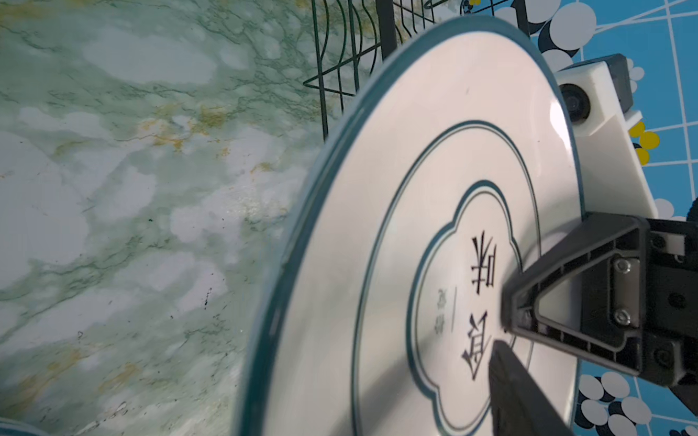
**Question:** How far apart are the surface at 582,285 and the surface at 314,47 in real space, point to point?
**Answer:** 34.3 centimetres

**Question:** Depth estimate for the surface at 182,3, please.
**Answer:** 29.0 centimetres

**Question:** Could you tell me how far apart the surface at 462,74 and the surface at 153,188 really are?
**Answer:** 25.9 centimetres

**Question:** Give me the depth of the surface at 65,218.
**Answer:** 24.9 centimetres

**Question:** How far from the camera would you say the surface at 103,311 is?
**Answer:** 26.4 centimetres

